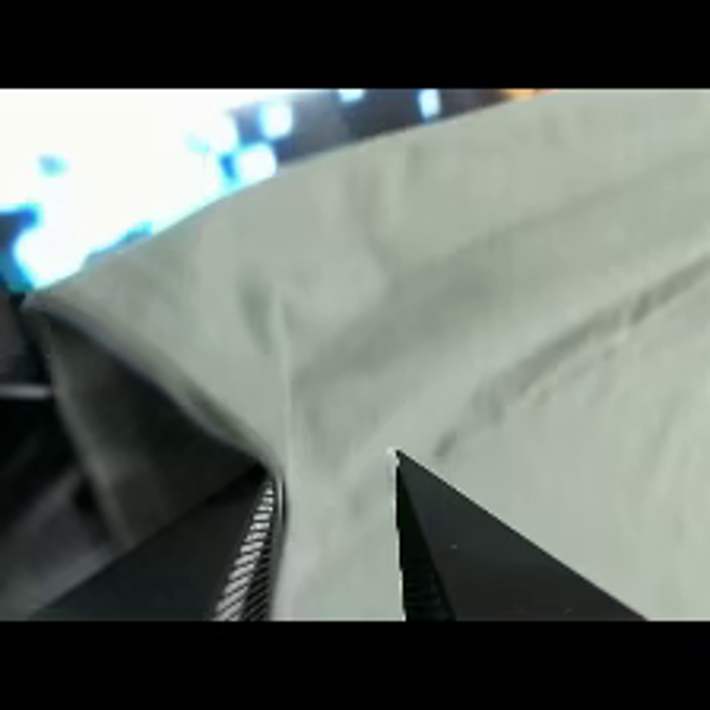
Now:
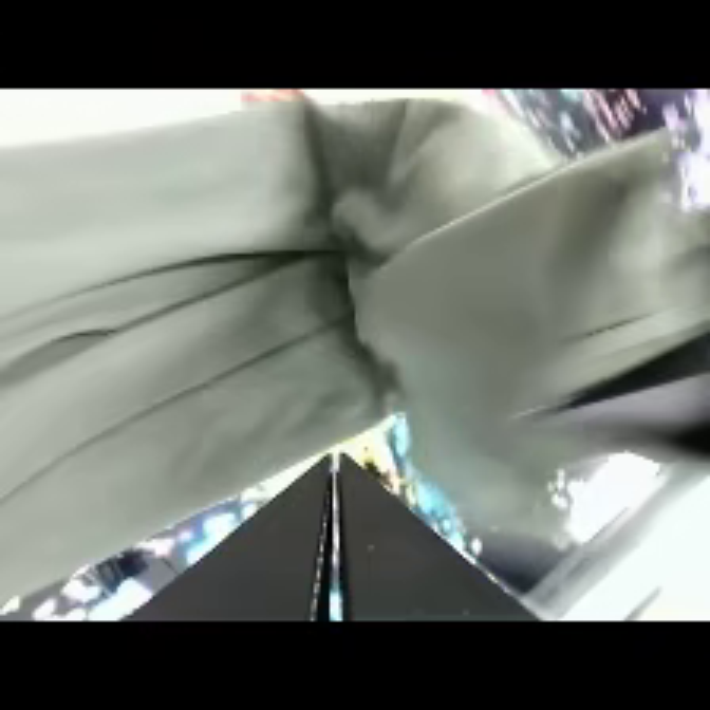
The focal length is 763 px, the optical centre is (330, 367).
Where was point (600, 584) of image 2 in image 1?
out of view
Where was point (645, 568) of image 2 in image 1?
out of view
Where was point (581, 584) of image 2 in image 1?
out of view
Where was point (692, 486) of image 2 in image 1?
out of view
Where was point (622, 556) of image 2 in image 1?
out of view
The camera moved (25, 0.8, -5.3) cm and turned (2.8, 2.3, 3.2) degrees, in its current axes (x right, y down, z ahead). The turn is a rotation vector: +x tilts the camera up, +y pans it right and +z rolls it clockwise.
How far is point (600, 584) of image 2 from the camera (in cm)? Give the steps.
Same point in image 1: out of view, so can't triangulate
Depth by eye ≈ 62.9 cm
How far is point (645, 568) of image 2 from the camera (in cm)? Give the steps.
Same point in image 1: out of view, so can't triangulate
Depth by eye ≈ 65.5 cm
